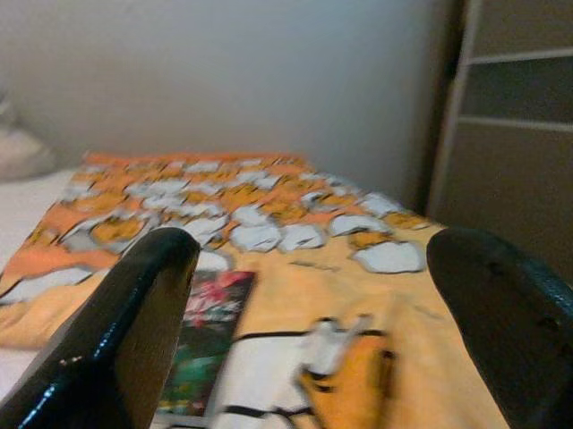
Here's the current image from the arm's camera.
distance from camera to the book located at (204, 334): 37.7 cm.
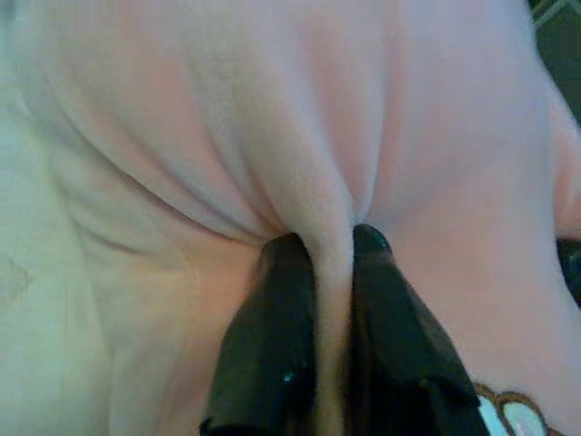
distance from camera to the point at (60, 134): 10.0 cm.
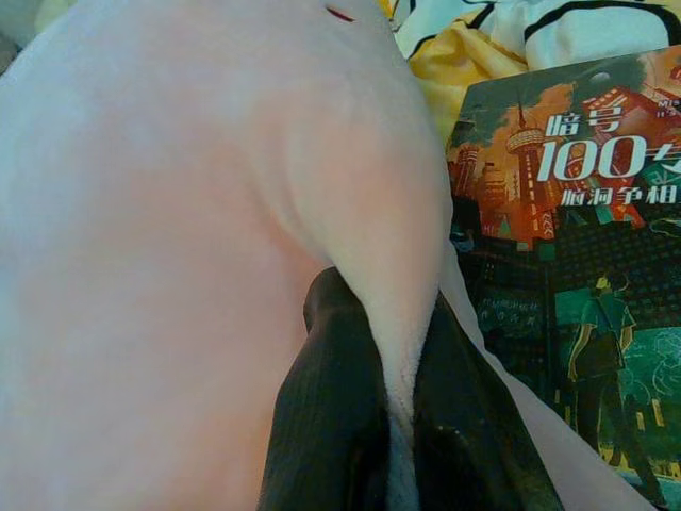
distance from camera to the point at (563, 284): 17.1 cm.
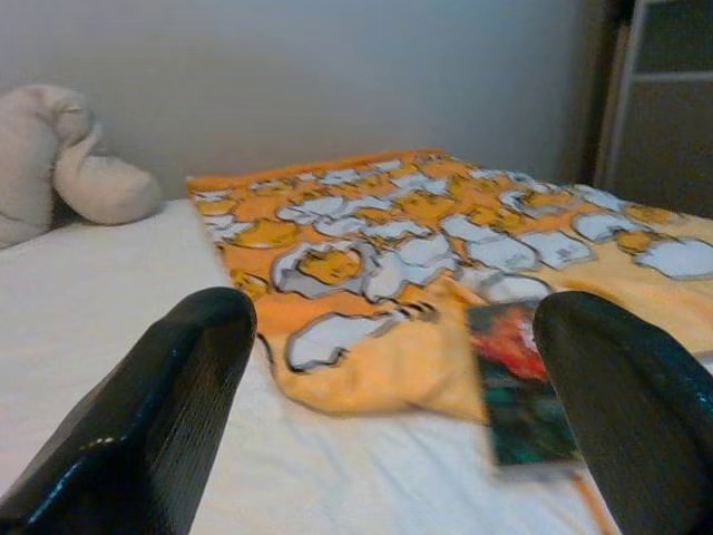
distance from camera to the book located at (524, 396): 39.9 cm.
